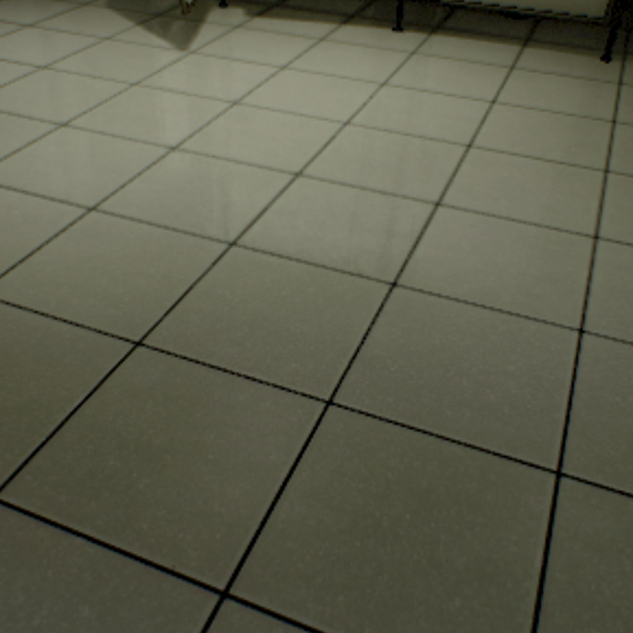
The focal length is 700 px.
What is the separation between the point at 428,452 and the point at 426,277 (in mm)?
647

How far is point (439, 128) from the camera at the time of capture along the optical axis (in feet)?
9.23

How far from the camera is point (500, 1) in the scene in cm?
355

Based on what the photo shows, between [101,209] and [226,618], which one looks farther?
[101,209]

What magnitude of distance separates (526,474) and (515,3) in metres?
2.89

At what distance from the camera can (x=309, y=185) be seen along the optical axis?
239 centimetres

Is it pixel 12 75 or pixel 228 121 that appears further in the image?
pixel 12 75

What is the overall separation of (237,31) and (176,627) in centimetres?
332

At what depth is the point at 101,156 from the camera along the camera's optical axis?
2.52 metres

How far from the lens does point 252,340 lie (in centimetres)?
174

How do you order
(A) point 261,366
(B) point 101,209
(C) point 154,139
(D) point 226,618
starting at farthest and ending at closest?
1. (C) point 154,139
2. (B) point 101,209
3. (A) point 261,366
4. (D) point 226,618

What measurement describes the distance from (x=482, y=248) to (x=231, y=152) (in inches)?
40.4

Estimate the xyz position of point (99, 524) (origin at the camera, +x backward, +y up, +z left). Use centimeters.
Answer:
(-131, -39, 40)

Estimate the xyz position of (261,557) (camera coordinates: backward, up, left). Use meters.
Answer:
(-1.27, -0.43, 0.10)

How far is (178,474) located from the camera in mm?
1406

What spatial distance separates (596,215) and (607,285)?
1.34ft

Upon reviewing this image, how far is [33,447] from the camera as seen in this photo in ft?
4.75

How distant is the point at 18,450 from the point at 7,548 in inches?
9.3

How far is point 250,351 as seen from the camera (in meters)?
1.71

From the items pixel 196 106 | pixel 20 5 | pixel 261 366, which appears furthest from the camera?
pixel 20 5

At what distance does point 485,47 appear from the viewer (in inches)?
145

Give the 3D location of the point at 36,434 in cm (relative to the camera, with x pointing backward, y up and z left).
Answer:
(-147, -25, 59)

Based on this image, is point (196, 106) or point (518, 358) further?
point (196, 106)
